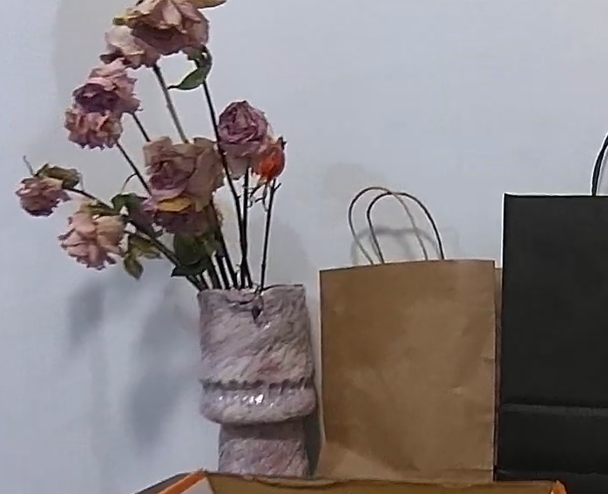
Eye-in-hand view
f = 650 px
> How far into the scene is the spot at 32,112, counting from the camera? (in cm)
104.0
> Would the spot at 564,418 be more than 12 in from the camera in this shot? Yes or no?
yes
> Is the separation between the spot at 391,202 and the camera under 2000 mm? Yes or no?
yes
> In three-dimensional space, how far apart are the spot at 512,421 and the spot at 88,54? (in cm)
84.3
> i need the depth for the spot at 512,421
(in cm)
57.2
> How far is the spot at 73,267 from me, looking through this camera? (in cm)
97.5
